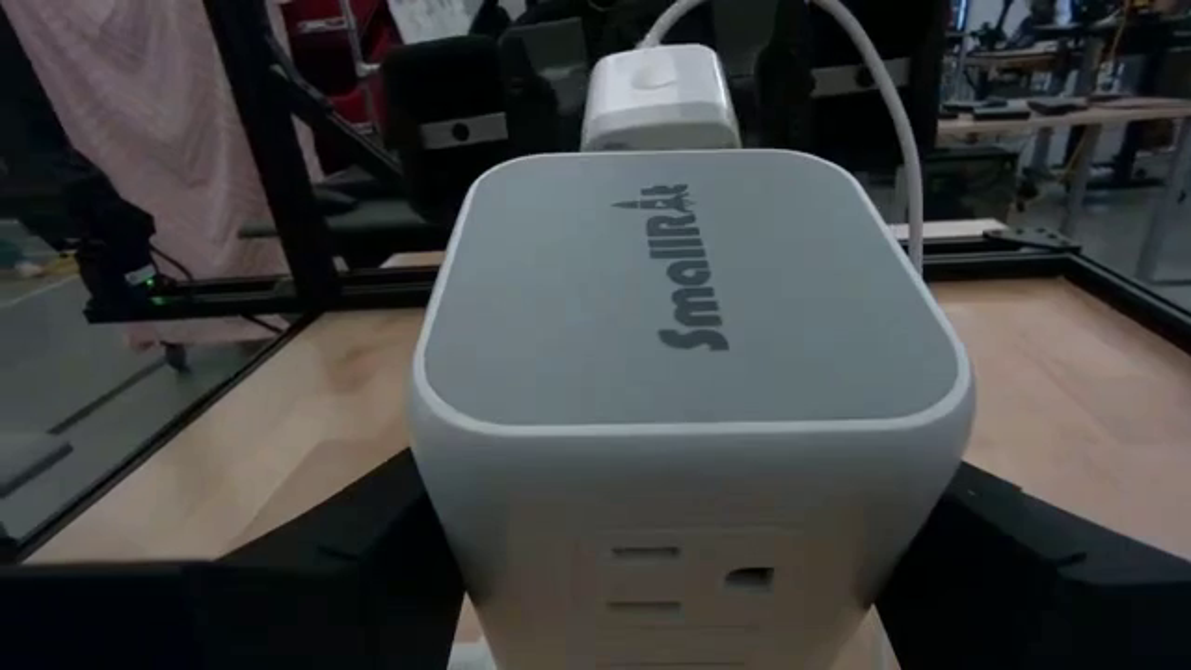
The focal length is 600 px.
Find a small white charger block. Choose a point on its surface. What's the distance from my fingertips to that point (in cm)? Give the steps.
Where the fingertips would meet: pixel (659, 440), depth ≈ 10.9 cm
Small white charger block: pixel (659, 101), depth ≈ 13.2 cm
Ahead = object depth - fingertip depth = 13.2 - 10.9 = 2.3 cm
Right of the fingertips ≈ 0.2 cm
Down from the fingertips ≈ -7.0 cm
Straight-line distance = √(ahead² + right² + down²) = √(2.3² + 0.2² + (-7.0)²) = 7.4 cm
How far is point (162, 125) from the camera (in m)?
1.96
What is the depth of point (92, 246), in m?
0.61
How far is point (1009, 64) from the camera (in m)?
3.09
